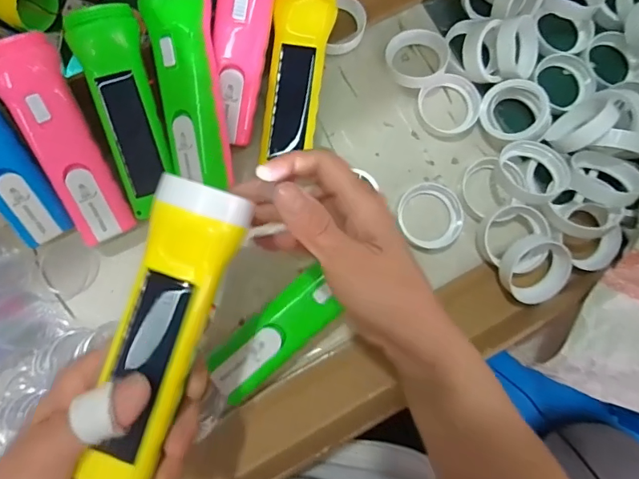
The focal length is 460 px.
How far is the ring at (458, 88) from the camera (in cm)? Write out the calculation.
Edge pixels: (449, 73), (449, 137)
Physical span ≈ 5.5 cm
Span in the image = 137 - 73 = 64 px
Depth = focal length * physical span / span in the image = 460 * 5.5 / 64 = 39.5 cm
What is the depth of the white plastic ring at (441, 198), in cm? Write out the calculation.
Edge pixels: (430, 181), (430, 251)
Physical span ≈ 5.8 cm
Span in the image = 251 - 181 = 70 px
Depth = focal length * physical span / span in the image = 460 * 5.8 / 70 = 38.1 cm
